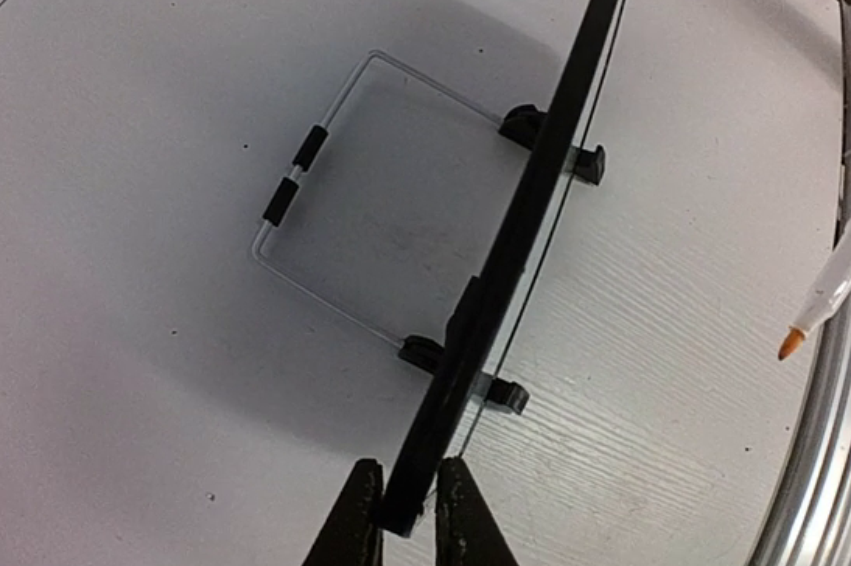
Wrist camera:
From the wrist cam's viewpoint, getting the tool on the marker means going up.
The forward offset of the marker from the gripper's fingertips along the approach axis is 0.9cm.
From the hand's current position, the marker is to the right.
